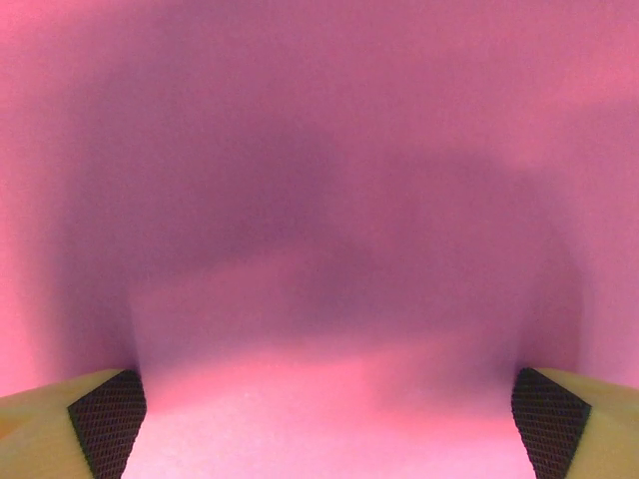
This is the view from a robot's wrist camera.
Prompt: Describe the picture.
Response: Two yellow gripper fingers with black textured pads are held apart in front of a plain pink surface with soft, blurry shadows on it.

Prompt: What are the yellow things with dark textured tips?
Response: The gripper's fingers.

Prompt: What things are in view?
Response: A pink surface with shadows, and two yellow gripper fingers with black pads.

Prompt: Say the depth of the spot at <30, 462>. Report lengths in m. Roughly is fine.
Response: 0.06 m, roughly.

